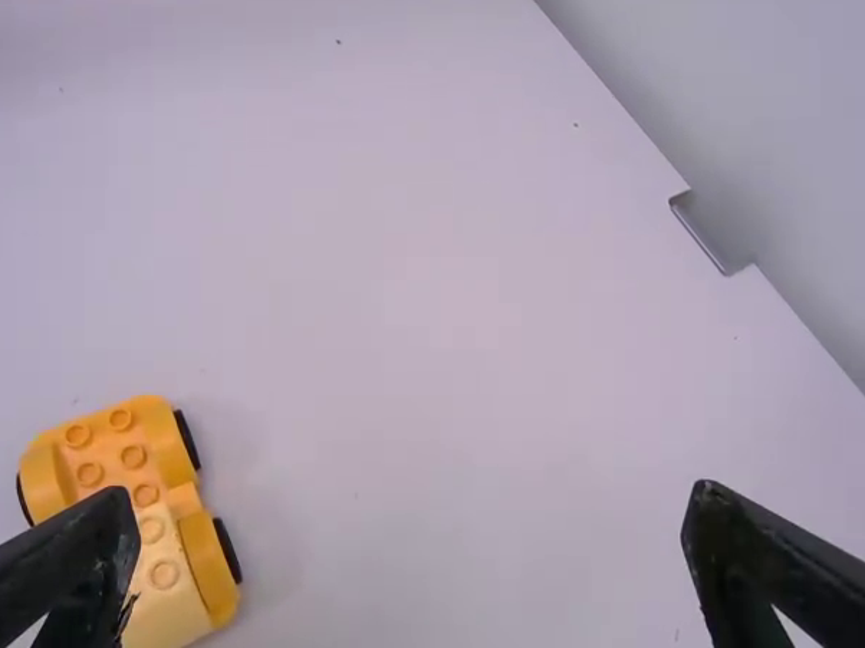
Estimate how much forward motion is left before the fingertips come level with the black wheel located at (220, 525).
Approximately 0.09 metres.
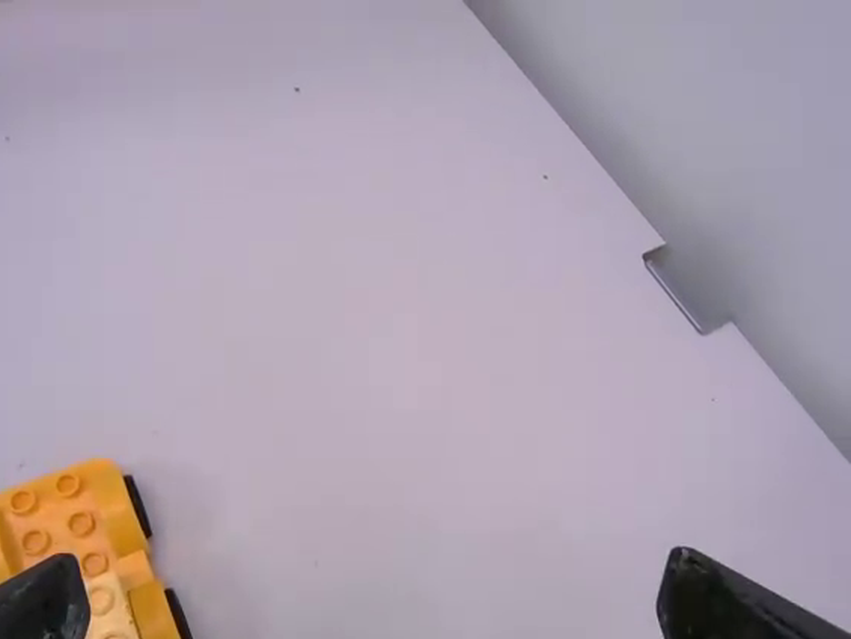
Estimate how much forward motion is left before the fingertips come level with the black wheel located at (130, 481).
Approximately 0.12 metres.
